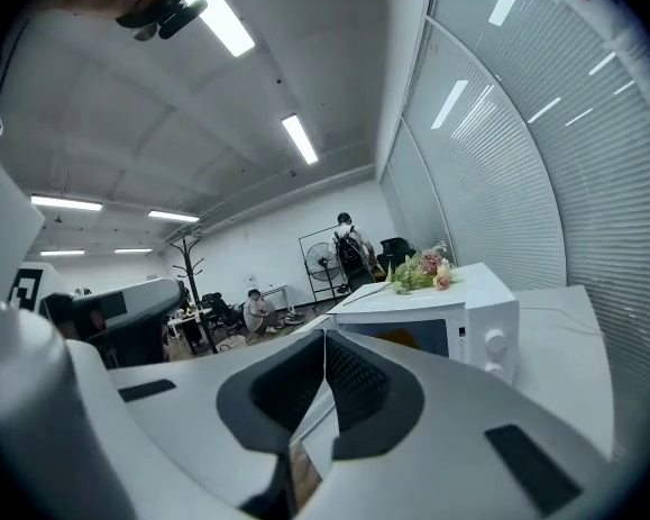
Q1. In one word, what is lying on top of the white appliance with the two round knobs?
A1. Flowers

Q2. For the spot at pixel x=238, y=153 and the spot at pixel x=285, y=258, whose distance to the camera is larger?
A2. the spot at pixel x=285, y=258

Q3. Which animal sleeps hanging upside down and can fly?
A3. Bats sleep hanging upside down and can fly.

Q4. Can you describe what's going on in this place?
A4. This looks like a bright indoor workspace with white walls, long ceiling lights and a curved row of closed blinds on the right. Two people are in the background, one standing and one low down near the floor, with furniture and equipment around them. In front are the pale and black parts of a gripper, next to a white table with a microwave on it.

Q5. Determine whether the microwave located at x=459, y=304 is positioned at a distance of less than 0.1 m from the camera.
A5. no

